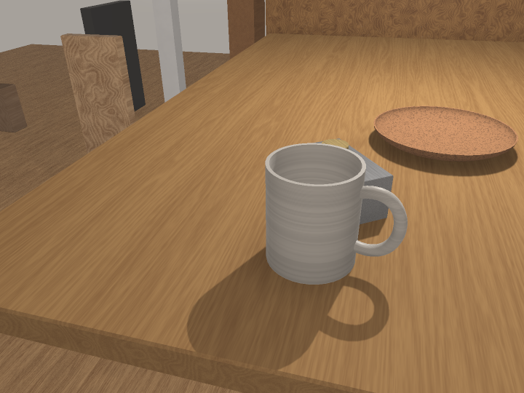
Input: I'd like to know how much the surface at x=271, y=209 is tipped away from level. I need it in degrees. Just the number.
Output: 90
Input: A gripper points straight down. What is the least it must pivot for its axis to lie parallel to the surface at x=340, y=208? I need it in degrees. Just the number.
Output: 0
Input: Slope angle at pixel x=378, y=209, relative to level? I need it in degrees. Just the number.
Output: 90
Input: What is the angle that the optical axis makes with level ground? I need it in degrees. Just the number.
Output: 30
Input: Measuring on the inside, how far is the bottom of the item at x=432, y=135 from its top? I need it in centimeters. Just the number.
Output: 1.8
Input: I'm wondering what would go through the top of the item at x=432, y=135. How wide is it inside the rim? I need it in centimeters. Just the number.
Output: 17.6
